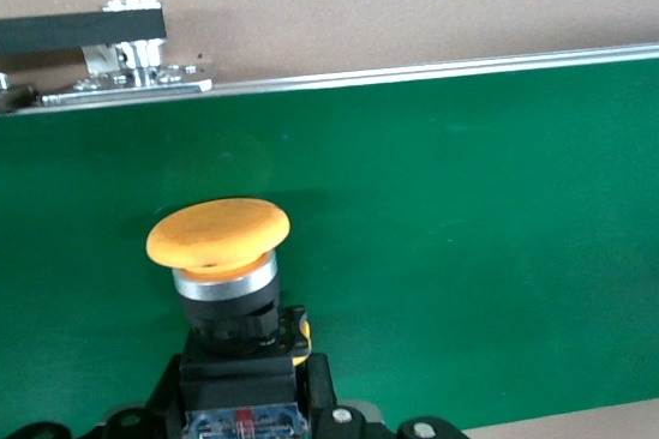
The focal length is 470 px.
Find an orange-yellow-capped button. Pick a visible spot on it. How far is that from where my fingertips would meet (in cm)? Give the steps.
Where the fingertips would meet: pixel (249, 380), depth ≈ 16.4 cm
Orange-yellow-capped button: pixel (217, 238), depth ≈ 11.3 cm
Forward = object depth − fingertip depth = 11.3 − 16.4 = -5.1 cm
Right of the fingertips ≈ -0.4 cm
Down from the fingertips ≈ -5.4 cm
Distance = √(forward² + right² + down²) = √((-5.1)² + (-0.4)² + (-5.4)²) = 7.4 cm
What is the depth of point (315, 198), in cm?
14.8
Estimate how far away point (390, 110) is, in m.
0.139
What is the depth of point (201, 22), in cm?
19.0
